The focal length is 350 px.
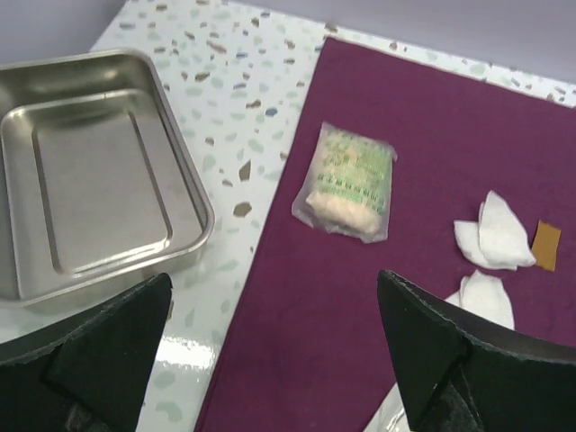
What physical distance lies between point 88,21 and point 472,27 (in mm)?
512

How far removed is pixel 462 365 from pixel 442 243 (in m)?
0.28

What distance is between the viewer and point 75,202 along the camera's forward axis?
12.05 inches

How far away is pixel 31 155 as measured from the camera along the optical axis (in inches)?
12.75

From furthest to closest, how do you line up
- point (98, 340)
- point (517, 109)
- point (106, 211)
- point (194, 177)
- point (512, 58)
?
1. point (512, 58)
2. point (517, 109)
3. point (106, 211)
4. point (194, 177)
5. point (98, 340)

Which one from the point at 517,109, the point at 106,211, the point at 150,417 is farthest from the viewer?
the point at 517,109

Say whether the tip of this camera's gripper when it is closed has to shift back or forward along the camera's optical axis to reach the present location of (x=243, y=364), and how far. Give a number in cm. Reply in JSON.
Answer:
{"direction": "forward", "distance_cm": 10.9}

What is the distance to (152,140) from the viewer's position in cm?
35.3

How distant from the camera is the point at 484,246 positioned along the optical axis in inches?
13.30

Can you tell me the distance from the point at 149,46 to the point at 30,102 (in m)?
0.15

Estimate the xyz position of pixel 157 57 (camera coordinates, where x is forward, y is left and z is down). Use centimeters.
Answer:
(41.9, 16.5, -19.5)

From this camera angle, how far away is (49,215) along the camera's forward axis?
297 millimetres

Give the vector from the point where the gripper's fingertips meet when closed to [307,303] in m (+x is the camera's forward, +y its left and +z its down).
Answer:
(0.140, -0.019, 0.045)

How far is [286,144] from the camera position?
1.245 ft

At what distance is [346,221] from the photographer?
1.040ft

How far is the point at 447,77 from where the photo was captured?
48.5cm

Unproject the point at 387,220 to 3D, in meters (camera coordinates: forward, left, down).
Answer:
(0.329, -0.088, 0.001)

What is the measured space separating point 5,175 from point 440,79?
51.2cm

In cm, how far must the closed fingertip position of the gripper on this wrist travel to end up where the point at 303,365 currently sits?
14.5

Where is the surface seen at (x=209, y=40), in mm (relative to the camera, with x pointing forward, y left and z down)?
(451, 109, -231)

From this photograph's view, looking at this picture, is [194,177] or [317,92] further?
[317,92]

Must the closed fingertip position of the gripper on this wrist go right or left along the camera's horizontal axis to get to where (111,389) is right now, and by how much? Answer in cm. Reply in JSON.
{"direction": "left", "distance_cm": 4.3}

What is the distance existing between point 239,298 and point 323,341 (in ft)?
0.24

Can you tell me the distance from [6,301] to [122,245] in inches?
3.40

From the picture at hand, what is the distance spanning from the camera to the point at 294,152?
370 mm

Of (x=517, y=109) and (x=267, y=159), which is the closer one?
(x=267, y=159)

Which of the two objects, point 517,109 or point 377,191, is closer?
point 377,191
